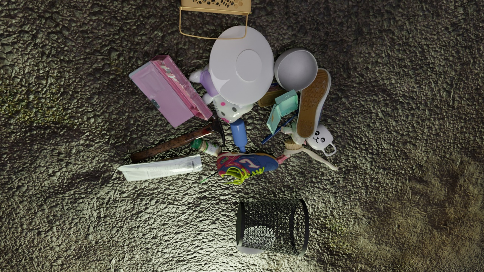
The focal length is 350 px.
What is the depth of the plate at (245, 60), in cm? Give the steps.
Opposite edges: (241, 25), (241, 105)
Actual size ≈ 23.3 cm
Size in the image = 105 − 25 = 80 px
Distance from the camera = focal length × actual size ÷ size in the image = 350 × 23.3 ÷ 80 = 101.9 cm
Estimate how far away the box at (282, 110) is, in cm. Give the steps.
Opposite edges: (296, 93), (266, 124)
Actual size ≈ 13.7 cm
Size in the image = √((296 − 266)² + (124 − 93)²) = 43 px
Distance from the camera = focal length × actual size ÷ size in the image = 350 × 13.7 ÷ 43 = 111.5 cm
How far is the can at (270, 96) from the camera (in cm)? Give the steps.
Opposite edges: (259, 106), (280, 86)
Actual size ≈ 9.4 cm
Size in the image = √((280 − 259)² + (106 − 86)²) = 29 px
Distance from the camera = focal length × actual size ÷ size in the image = 350 × 9.4 ÷ 29 = 113.4 cm
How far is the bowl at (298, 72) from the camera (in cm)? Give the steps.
Opposite edges: (273, 68), (317, 68)
Actual size ≈ 13.7 cm
Size in the image = 317 − 273 = 44 px
Distance from the camera = focal length × actual size ÷ size in the image = 350 × 13.7 ÷ 44 = 109.0 cm
